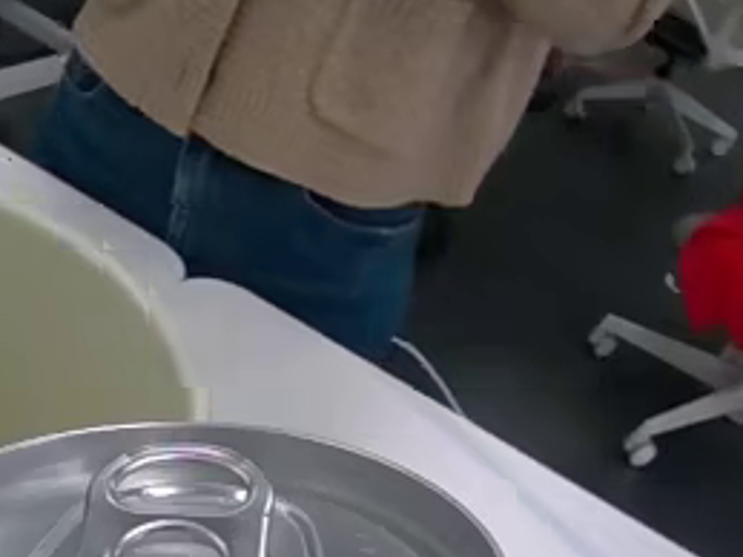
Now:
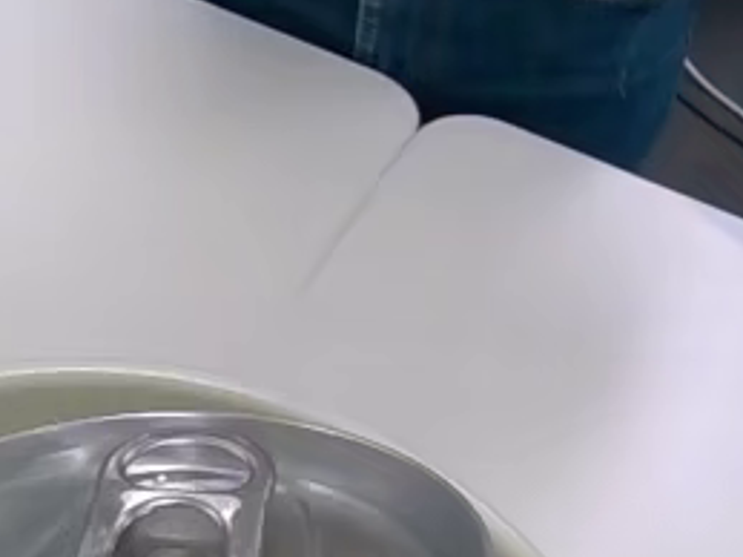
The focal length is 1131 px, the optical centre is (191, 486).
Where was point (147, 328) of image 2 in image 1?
out of view
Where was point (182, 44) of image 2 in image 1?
[36, 199]
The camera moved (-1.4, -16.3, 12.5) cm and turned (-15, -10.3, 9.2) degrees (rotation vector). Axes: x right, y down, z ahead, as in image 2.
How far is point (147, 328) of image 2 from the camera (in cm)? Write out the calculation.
In image 1: out of view, so can't triangulate
Depth by eye ~ 53.5 cm
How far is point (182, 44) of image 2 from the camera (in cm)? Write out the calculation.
In image 1: (36, 199)
Lens distortion: small
Without the rotation = (36, 199) rotated by (15, 10.3, -9.2) degrees = (162, -124)
Parallax in y = -124 - 44 = -168 px
Pixels from centre = -124 - 486 = -610 px
Depth = (focal length * move down - pixels from centre * move ahead) / parallax = (1131 * (-16.3) - (-610) * 12.5) / (-168) = (-18435.3 - (-7625)) / (-168) = -10810.3 / (-168) = 64.3 cm
